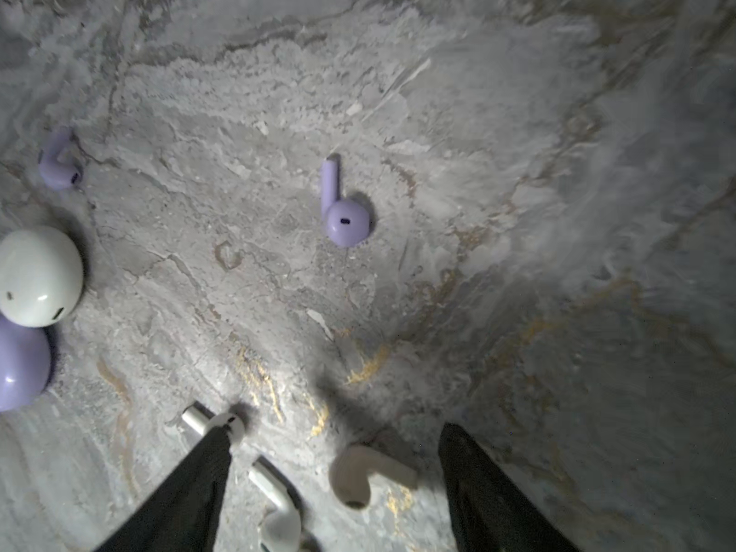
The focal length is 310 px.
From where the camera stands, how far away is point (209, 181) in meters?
0.132

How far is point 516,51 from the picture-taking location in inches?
4.18

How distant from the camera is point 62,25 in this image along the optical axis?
152 millimetres

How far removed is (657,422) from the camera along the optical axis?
0.329 ft

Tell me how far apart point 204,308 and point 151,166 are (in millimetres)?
72

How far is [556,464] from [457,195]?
87 mm

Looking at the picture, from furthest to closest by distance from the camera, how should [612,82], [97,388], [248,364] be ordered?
[97,388] > [248,364] > [612,82]

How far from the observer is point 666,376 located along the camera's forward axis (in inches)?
3.92

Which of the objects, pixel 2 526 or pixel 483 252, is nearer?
pixel 483 252

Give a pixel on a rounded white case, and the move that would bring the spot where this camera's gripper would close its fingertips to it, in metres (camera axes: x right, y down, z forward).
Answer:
[36,275], offset (-0.151, -0.048, 0.039)

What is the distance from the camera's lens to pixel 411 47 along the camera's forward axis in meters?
0.113

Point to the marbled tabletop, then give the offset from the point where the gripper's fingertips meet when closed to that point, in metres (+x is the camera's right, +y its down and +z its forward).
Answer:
(531, 239), offset (0.064, -0.059, 0.011)

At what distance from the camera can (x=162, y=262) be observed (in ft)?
0.456

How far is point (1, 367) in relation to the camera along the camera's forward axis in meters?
0.140

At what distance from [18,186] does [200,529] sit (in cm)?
22.0

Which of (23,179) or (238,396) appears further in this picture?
(23,179)

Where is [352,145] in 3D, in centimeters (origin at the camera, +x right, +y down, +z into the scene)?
(-0.7, -4.7, 11.8)

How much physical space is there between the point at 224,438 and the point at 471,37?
146 millimetres

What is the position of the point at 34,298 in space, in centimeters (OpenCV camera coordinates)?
(-16.5, 1.0, 13.5)
